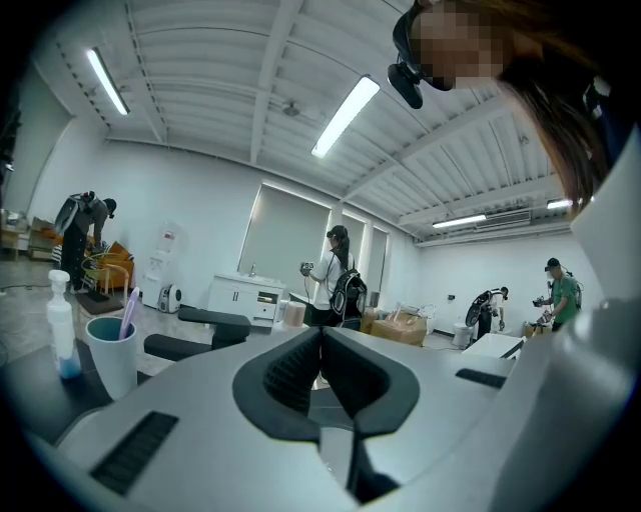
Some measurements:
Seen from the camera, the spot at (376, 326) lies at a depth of 2.84 m.
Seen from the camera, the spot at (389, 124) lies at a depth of 1.79 m.
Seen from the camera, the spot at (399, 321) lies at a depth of 2.81 m.
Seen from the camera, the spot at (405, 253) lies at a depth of 5.24 m.
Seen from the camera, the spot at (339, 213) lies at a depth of 4.18 m.
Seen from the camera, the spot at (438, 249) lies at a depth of 4.98 m.
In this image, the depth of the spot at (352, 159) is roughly 2.77 m.
